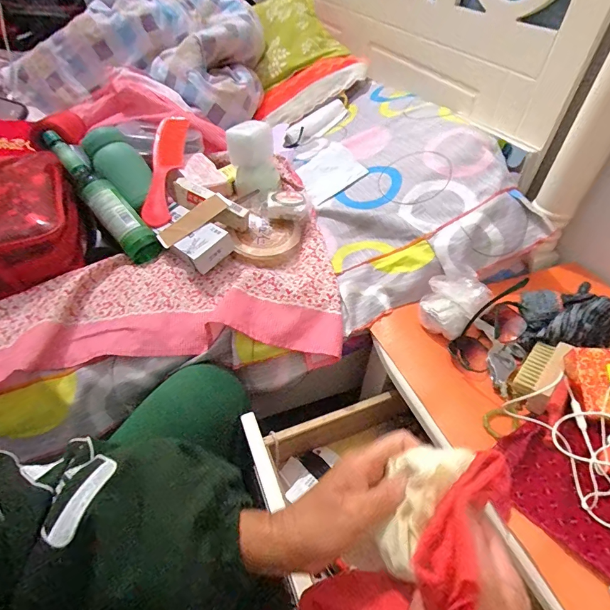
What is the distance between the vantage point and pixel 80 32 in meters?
0.879

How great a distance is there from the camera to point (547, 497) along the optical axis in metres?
0.353

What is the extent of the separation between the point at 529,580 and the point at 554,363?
8.75 inches

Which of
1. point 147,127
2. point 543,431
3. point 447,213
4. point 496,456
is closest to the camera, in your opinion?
point 496,456

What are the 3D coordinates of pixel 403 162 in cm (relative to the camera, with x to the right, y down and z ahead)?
(16.9, -24.4, 65.8)

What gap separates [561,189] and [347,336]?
0.411 meters

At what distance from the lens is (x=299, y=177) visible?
2.354ft

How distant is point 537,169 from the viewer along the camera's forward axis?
0.628 m

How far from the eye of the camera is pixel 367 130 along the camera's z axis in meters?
0.757

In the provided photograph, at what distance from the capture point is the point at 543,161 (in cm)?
62.0

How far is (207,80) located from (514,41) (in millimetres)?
539

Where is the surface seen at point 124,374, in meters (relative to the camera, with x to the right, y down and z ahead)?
(-0.216, 0.084, 0.461)

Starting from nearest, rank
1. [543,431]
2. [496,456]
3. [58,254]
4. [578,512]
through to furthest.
[496,456]
[578,512]
[543,431]
[58,254]

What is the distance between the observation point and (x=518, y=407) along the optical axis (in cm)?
43.3

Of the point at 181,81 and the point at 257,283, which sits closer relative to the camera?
the point at 257,283

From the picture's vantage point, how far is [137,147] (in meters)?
0.636

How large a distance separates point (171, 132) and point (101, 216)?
0.183 m

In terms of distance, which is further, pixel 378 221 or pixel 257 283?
pixel 378 221

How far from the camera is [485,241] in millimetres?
555

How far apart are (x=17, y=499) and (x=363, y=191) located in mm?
588

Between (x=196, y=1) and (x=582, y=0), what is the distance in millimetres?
833

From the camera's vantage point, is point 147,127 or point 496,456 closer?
point 496,456

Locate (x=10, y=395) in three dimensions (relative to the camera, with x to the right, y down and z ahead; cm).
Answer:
(-33.3, 10.2, 43.6)
